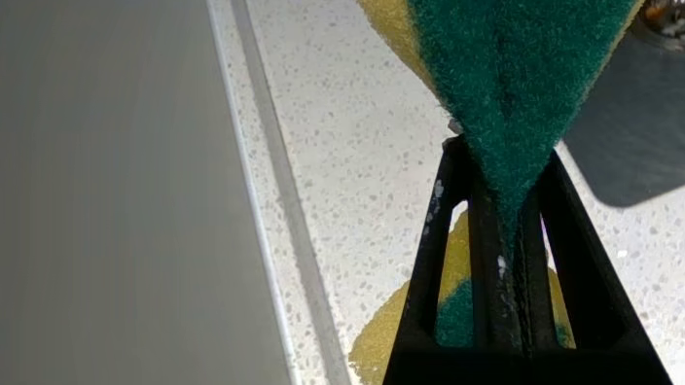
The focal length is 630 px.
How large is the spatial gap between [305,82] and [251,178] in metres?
0.100

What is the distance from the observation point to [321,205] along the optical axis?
1.118 feet

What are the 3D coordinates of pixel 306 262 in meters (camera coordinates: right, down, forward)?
(-0.016, 0.033, 0.307)

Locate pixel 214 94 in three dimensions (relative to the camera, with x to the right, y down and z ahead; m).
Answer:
(-0.061, -0.048, 0.319)

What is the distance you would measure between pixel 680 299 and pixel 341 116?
205mm

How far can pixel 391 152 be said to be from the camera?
34.6 centimetres

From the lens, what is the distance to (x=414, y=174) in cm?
33.6

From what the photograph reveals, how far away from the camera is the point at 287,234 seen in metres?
0.294

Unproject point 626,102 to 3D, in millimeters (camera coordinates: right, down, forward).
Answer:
(280, -89, 585)

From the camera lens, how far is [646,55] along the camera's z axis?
23.76 inches

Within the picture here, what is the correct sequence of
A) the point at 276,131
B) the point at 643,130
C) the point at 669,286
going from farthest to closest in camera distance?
the point at 643,130, the point at 276,131, the point at 669,286

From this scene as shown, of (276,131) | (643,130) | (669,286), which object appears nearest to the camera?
(669,286)

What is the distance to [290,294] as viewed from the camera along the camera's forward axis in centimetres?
28.4

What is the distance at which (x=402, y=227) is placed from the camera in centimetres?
32.3

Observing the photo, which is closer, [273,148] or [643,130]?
[273,148]

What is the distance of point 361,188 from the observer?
34.0 cm

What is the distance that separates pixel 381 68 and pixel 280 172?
9.9cm

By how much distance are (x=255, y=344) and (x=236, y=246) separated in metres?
0.041

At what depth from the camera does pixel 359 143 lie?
35.4 cm

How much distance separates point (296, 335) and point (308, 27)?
0.213 metres
